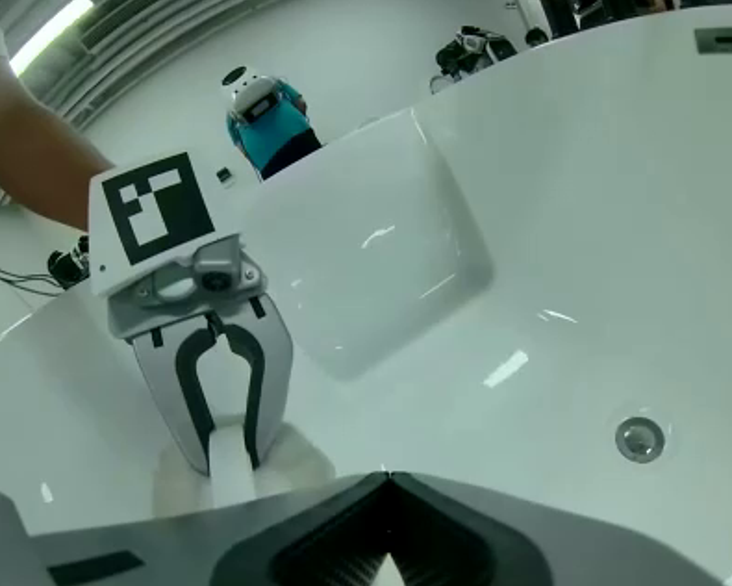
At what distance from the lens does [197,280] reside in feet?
0.525

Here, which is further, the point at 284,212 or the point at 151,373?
the point at 284,212

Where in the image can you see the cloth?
[286,460]

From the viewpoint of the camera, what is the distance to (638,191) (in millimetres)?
233

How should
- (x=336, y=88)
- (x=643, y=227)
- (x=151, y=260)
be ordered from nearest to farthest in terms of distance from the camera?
(x=151, y=260) < (x=643, y=227) < (x=336, y=88)

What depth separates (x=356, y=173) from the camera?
704mm

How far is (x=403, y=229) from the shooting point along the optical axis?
71.8 cm

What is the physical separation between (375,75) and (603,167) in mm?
3336

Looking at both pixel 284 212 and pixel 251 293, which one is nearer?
pixel 251 293

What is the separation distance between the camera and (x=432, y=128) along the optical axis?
61.9 centimetres

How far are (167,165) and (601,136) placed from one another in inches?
16.55

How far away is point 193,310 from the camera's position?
0.557ft

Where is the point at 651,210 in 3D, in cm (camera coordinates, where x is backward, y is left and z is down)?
(-22.3, -31.5, -10.6)

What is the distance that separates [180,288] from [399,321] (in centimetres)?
57.5

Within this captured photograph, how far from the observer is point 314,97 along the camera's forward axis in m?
2.706

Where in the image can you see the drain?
(638, 438)

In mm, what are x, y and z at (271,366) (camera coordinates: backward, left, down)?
(-182, 64, 48)

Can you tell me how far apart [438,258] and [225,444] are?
2.134 ft

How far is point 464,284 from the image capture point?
2.189 feet
